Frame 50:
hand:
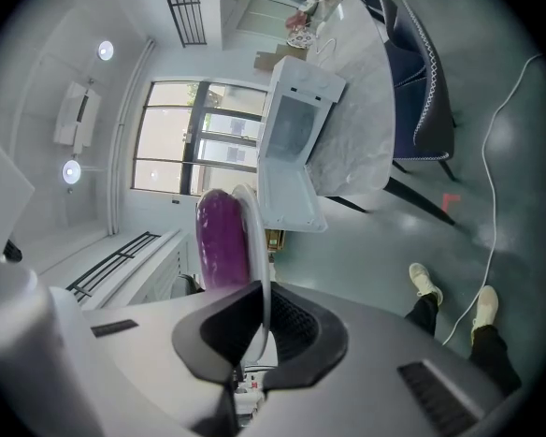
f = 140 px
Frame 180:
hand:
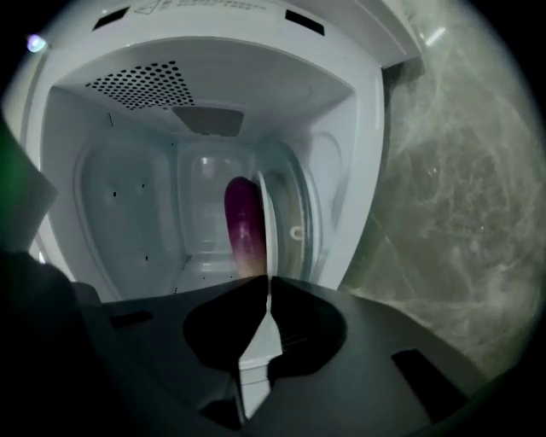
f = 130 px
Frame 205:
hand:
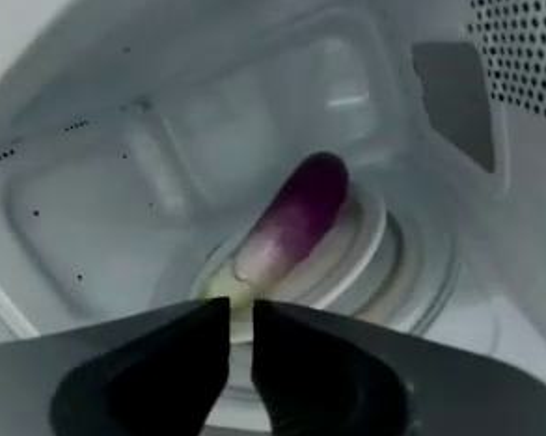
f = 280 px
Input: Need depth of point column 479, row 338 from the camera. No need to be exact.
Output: 0.1 m
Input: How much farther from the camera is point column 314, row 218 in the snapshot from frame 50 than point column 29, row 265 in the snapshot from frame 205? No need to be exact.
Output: 0.3 m
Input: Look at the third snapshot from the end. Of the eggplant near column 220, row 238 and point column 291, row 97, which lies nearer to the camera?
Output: The eggplant near column 220, row 238
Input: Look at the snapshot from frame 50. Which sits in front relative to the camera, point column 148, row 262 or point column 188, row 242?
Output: Point column 148, row 262
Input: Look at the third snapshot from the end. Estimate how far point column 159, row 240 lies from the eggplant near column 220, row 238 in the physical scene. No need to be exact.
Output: 3.7 m
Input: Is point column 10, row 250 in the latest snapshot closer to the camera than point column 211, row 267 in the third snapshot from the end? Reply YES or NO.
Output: NO
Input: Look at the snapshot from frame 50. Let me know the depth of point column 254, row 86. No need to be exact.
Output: 3.0 m
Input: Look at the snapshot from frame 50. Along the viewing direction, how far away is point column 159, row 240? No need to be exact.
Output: 2.7 m
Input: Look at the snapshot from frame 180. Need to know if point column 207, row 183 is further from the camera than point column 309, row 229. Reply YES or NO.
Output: YES
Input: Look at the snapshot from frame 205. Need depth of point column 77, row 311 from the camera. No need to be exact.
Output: 0.2 m
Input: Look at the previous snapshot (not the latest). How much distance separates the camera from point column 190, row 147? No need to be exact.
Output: 0.2 m
